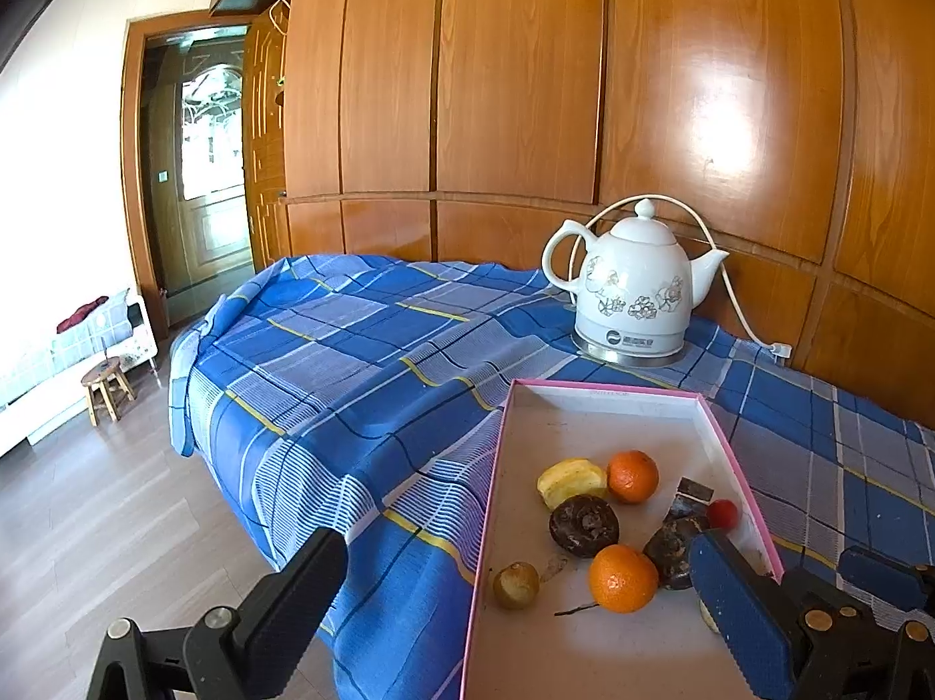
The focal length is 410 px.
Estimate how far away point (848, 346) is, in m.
0.469
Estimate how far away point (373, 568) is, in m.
0.249
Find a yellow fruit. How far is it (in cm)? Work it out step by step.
Pixel: (570, 479)
Edge pixels: (538, 489), (606, 473)
Span in pixels = √((606 - 538)² + (489 - 473)²) = 70 px
Real span ≈ 4.9 cm
Depth = focal length · real span / span in pixels = 410 · 4.9 / 70 = 28.7 cm
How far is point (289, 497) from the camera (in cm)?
30.4
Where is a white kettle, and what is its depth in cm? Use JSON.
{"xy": [637, 289], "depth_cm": 43.8}
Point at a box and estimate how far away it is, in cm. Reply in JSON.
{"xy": [596, 671], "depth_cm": 18.8}
